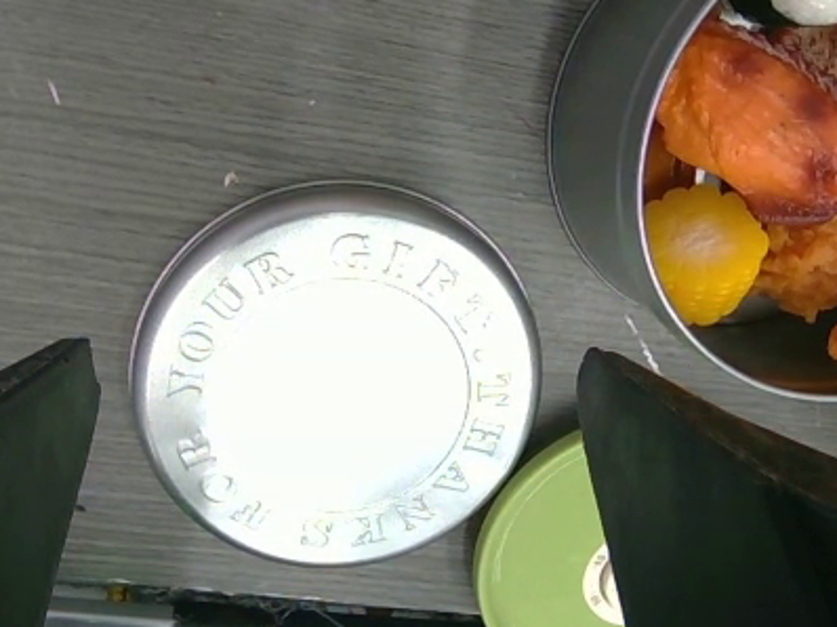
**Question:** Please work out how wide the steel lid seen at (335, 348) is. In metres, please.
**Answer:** 0.131 m or so.

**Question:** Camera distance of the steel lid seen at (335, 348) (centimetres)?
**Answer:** Depth: 25.7 cm.

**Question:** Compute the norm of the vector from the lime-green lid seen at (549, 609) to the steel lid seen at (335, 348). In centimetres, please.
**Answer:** It's about 13.3 cm.

